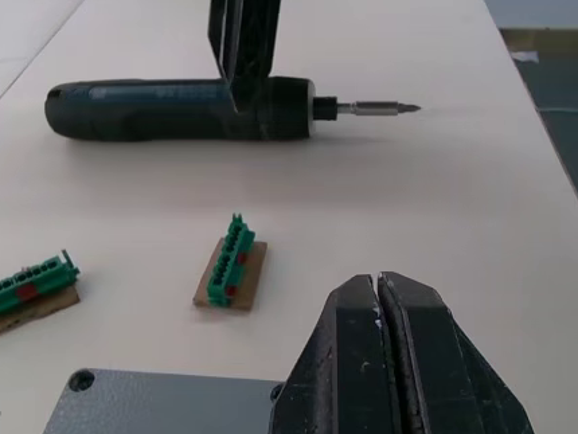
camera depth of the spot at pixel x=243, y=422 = 13 centimeters
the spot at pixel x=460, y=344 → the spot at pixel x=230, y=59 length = 20 centimeters
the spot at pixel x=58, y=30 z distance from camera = 48 centimeters
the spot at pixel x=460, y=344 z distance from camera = 7 centimeters
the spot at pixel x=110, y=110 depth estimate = 31 centimeters
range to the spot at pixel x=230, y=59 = 24 centimeters
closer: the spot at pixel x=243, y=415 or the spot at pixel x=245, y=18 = the spot at pixel x=243, y=415
